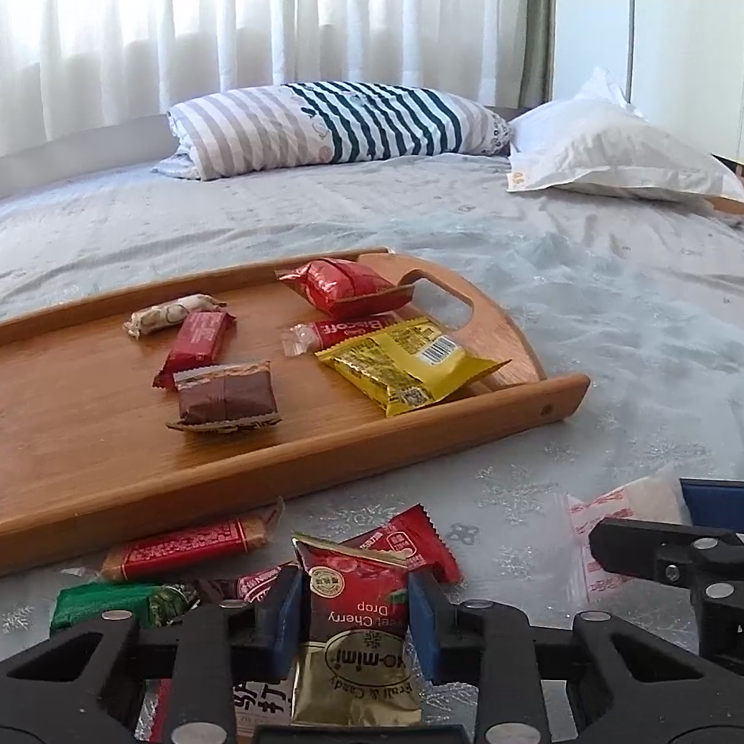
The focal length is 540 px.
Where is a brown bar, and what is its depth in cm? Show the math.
Pixel: (226, 398)
Opposite edges: (178, 401), (274, 394)
Size in the image = sqrt((274 - 178)^2 + (401 - 394)^2) = 96 px
Physical size: about 4.6 cm
Depth = focal length * physical size / size in the image = 540 * 4.6 / 96 = 25.9 cm
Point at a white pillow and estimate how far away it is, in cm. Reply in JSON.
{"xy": [613, 156], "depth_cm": 81.2}
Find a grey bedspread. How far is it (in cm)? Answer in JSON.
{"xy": [650, 343], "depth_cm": 35.6}
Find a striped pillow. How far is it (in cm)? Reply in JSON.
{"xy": [333, 128], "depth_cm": 106.7}
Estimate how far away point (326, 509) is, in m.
0.220
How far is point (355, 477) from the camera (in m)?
0.231
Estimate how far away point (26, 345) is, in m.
0.334
